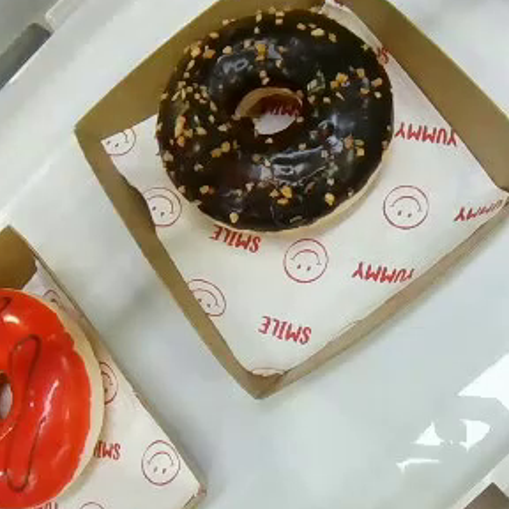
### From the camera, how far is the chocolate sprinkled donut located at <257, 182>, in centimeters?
22.4 cm.

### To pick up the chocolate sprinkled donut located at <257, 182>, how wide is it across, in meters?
0.087 m.

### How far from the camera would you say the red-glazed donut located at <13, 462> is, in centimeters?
23.5 cm.

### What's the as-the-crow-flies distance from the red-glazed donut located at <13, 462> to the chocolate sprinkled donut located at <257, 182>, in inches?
5.7 in.

